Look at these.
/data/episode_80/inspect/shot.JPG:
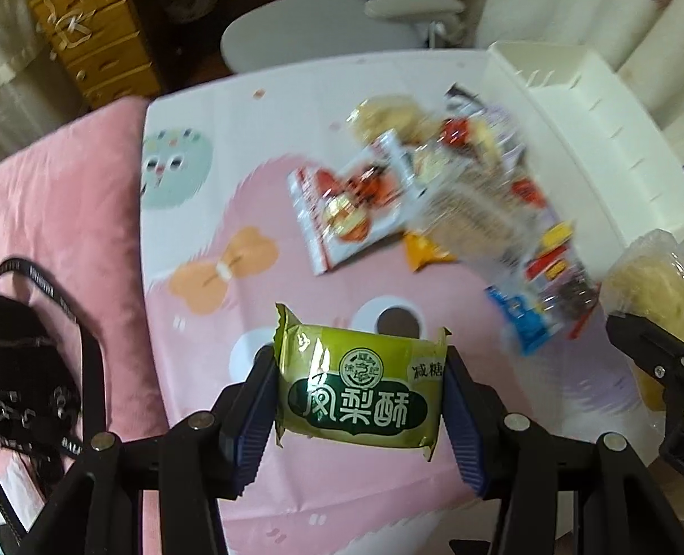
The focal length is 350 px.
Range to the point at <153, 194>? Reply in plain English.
The point at <153, 194> appears at a camera distance of 0.342m.
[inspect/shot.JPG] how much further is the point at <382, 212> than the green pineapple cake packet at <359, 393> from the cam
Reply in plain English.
The range offset of the point at <382, 212> beyond the green pineapple cake packet at <359, 393> is 0.194m.
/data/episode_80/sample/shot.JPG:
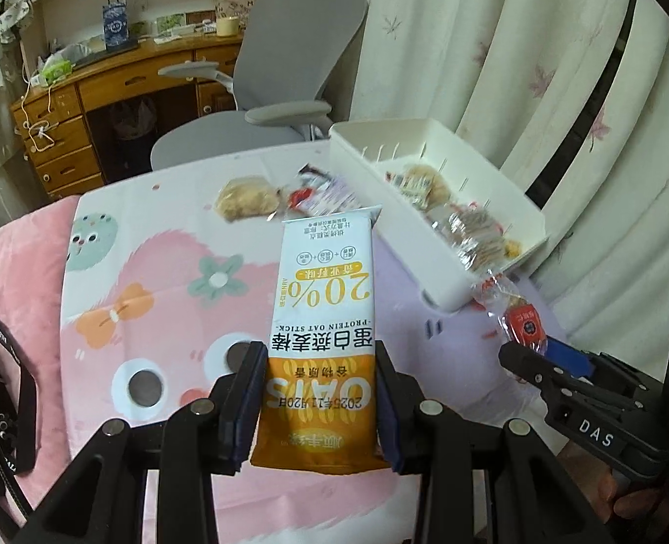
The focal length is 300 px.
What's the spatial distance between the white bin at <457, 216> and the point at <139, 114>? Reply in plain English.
A straight line from the white bin at <457, 216> to the point at <139, 114> would be 1.564m long.
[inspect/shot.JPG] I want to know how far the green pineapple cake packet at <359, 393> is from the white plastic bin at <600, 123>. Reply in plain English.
In the real scene, the green pineapple cake packet at <359, 393> and the white plastic bin at <600, 123> are separated by 0.586m, point to point.
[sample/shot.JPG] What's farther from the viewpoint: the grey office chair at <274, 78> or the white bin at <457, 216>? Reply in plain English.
As for the grey office chair at <274, 78> and the white bin at <457, 216>, the farther away is the grey office chair.
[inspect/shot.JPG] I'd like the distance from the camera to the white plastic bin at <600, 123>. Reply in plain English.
The estimated depth of the white plastic bin at <600, 123> from the camera is 0.409m.
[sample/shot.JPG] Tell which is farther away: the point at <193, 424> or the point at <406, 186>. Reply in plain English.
Of the point at <193, 424> and the point at <406, 186>, the more remote from the camera is the point at <406, 186>.
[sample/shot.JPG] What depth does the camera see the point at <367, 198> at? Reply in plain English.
From the look of it, the point at <367, 198> is 0.409m from the camera.
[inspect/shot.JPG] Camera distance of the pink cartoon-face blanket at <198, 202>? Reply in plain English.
The z-distance from the camera to the pink cartoon-face blanket at <198, 202> is 0.340m.
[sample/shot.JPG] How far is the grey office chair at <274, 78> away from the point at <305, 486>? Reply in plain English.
The vector from the grey office chair at <274, 78> to the point at <305, 486> has a length of 0.983m.
